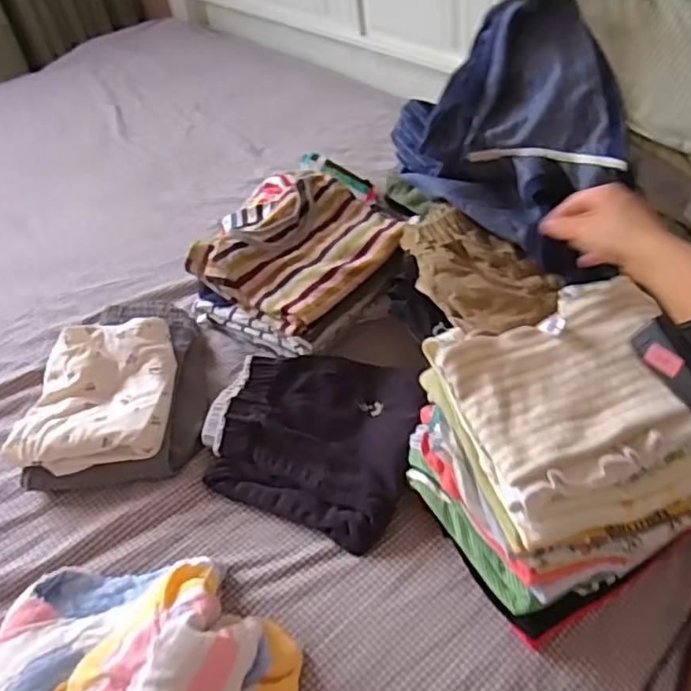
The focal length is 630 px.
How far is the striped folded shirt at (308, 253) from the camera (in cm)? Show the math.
Opposite edges: (231, 304), (353, 192)
Actual span ≈ 21.4 cm
Apparent span = sqrt((353 - 231)^2 + (304 - 192)^2) = 166 px
Distance = focal length * actual span / apparent span = 630 * 21.4 / 166 = 81.2 cm
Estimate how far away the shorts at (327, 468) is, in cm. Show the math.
Opposite edges: (202, 429), (413, 429)
Actual span ≈ 22.7 cm
Apparent span = 413 - 202 = 211 px
Distance = focal length * actual span / apparent span = 630 * 22.7 / 211 = 67.8 cm
